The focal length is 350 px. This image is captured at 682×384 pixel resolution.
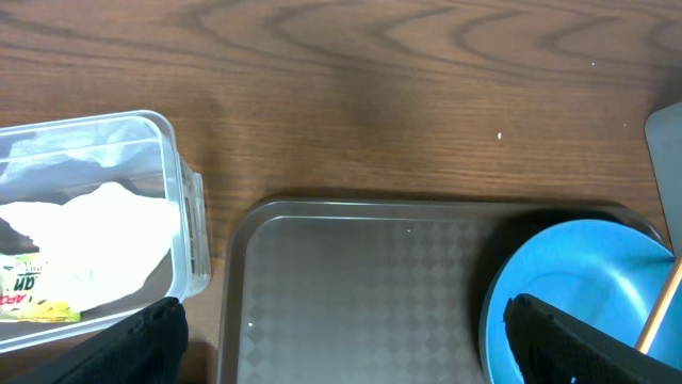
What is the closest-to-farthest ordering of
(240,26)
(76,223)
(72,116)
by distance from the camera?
(76,223) → (72,116) → (240,26)

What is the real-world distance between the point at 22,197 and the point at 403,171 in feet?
1.108

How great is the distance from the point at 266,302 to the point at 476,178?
23.1 centimetres

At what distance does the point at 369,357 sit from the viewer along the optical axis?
11.48 inches

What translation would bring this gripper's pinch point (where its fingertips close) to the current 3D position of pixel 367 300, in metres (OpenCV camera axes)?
(0.021, 0.061, 0.208)

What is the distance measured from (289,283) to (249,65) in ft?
0.724

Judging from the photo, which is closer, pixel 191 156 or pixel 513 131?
pixel 191 156

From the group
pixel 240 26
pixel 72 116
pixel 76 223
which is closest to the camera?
pixel 76 223

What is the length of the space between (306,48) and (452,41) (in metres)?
0.162

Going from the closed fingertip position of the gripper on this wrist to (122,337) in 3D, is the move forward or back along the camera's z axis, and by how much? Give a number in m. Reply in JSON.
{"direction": "back", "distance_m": 0.022}

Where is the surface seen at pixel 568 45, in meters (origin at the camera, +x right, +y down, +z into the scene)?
(0.260, -0.170, 0.396)

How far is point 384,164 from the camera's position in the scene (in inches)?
13.35

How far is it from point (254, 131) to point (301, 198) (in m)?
0.084

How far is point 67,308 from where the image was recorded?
0.269 metres

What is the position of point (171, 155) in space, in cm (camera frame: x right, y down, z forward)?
(-11.2, -2.4, 22.4)

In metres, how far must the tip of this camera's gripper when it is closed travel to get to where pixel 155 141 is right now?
0.213

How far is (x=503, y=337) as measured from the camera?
28.0cm

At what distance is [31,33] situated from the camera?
13.43 inches

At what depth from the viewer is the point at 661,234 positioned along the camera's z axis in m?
0.345

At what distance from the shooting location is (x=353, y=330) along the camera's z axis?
296mm

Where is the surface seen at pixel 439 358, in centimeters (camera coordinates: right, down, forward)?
(8.3, 14.3, 29.6)

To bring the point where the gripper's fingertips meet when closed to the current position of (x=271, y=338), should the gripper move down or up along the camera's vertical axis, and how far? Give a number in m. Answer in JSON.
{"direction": "down", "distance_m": 0.088}

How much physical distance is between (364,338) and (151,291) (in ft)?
0.600

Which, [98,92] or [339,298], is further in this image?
[98,92]

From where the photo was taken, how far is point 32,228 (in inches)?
11.04

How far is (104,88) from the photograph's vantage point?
0.334 metres

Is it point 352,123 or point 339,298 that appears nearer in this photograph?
point 339,298
